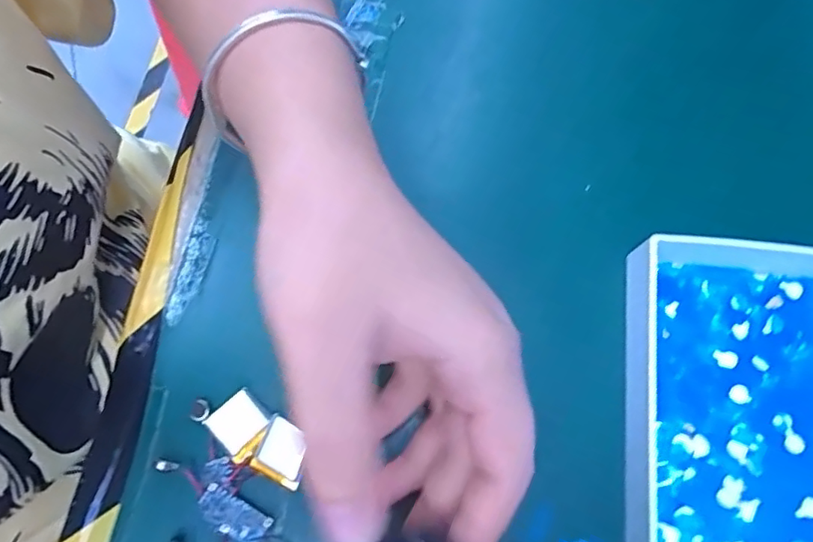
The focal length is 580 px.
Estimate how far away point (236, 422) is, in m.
0.23
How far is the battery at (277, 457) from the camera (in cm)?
22.2
